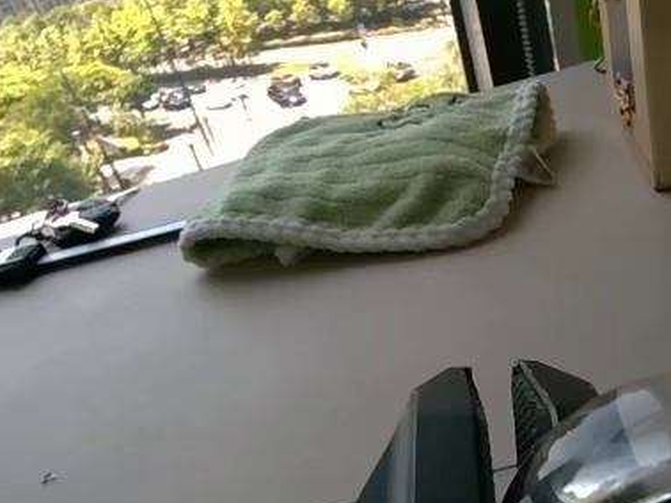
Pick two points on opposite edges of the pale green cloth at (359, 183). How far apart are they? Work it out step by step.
Physical span ≈ 19.1 cm
Endpoints: (212, 206), (540, 157)
Span in the image = √((540 − 212)² + (206 − 157)²) = 332 px
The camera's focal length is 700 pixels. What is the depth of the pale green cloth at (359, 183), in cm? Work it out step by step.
Depth = focal length × physical span ÷ span in the image = 700 × 19.1 ÷ 332 = 40.3 cm
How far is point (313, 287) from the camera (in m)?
0.353
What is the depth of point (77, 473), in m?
0.275
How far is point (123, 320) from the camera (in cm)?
38.9
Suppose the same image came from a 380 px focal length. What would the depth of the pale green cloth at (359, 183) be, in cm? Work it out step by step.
Depth = focal length × physical span ÷ span in the image = 380 × 19.1 ÷ 332 = 21.9 cm
